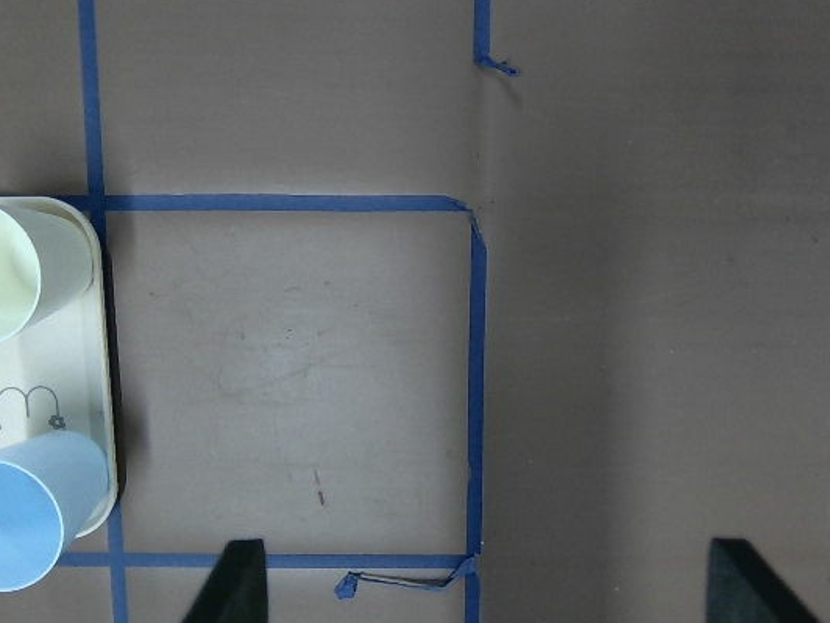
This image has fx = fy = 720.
side shift to align with the tray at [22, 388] - left by 28.6 cm
the cup at [13, 508] from gripper fingertips - 40.9 cm
forward distance from fingertips along the gripper's pointing direction to the tray - 30.6 cm
